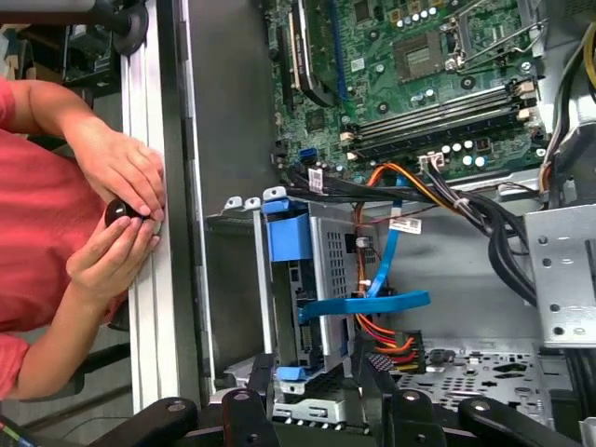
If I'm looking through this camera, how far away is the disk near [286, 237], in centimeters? Approx. 23.7 cm.
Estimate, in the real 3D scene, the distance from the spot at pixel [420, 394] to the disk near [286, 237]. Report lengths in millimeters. Approx. 138 mm.
